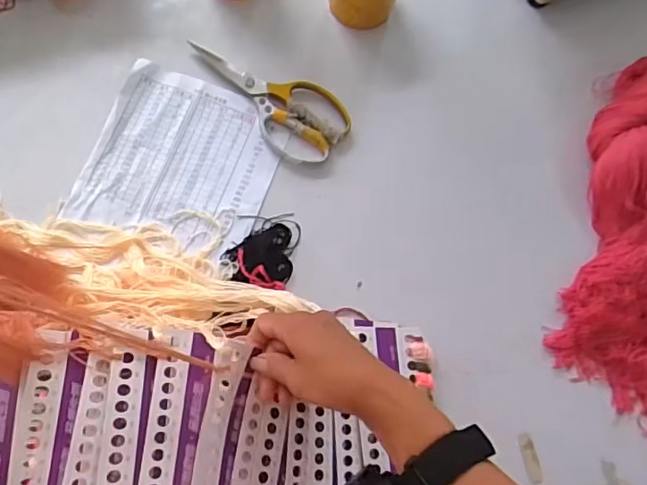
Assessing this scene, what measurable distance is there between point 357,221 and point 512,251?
0.582 ft

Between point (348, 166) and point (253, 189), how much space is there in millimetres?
118

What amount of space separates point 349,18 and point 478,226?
0.300 m

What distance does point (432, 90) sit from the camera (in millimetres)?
654

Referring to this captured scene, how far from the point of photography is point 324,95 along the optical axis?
629 mm

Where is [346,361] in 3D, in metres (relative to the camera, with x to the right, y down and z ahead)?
(0.015, 0.089, 0.411)

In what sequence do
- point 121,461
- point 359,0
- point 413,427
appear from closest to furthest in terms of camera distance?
point 413,427, point 121,461, point 359,0

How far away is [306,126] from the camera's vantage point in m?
0.618

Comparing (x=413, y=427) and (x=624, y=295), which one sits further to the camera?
(x=624, y=295)

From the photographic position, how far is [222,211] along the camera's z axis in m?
0.588

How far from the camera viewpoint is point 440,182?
2.145ft

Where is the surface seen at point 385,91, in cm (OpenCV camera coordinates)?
(7.2, -18.3, 64.5)

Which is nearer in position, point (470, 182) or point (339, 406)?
point (339, 406)

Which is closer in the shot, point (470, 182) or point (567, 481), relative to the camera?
point (567, 481)

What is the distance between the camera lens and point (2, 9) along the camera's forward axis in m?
0.596

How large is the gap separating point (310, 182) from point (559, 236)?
0.289 metres

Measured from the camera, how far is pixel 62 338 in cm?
44.3

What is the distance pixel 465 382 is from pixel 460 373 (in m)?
0.010

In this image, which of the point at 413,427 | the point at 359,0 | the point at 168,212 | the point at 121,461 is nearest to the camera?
the point at 413,427

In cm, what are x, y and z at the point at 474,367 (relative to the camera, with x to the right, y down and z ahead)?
(16.0, 13.5, 61.9)

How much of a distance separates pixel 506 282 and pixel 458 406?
0.485 ft

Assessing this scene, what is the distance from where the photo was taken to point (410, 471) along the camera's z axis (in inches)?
14.77

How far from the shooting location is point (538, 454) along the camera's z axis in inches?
23.38
